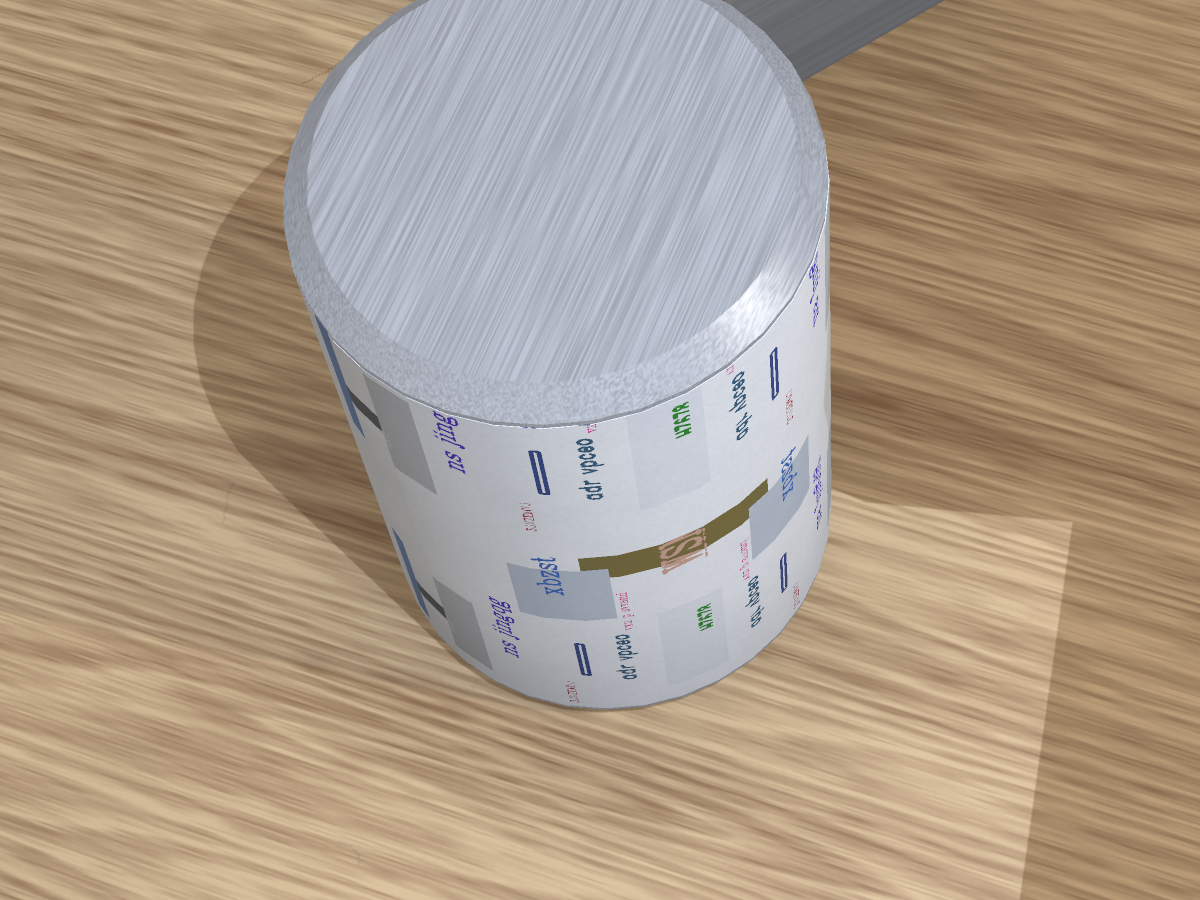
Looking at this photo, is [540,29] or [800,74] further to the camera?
[800,74]

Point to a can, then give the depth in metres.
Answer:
(579, 330), 0.335 metres

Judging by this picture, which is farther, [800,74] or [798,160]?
[800,74]

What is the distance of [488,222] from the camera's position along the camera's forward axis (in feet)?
1.128

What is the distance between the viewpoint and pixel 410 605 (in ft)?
1.445

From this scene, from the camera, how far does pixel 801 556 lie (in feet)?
1.356

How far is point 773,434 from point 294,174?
76mm

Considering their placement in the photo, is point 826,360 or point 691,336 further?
point 826,360

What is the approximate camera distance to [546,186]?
34.6 cm

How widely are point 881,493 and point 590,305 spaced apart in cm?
12.0

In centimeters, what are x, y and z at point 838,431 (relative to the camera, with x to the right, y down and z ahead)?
(4.1, -0.3, 44.9)

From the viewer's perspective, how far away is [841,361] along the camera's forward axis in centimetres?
45.5

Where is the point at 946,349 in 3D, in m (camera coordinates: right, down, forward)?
(0.061, -0.018, 0.454)

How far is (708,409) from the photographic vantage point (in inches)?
13.50

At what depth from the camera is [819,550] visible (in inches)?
16.78

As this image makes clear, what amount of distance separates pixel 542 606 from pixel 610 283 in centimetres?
6.8

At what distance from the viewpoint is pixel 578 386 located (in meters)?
0.332

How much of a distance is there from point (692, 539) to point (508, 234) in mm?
58
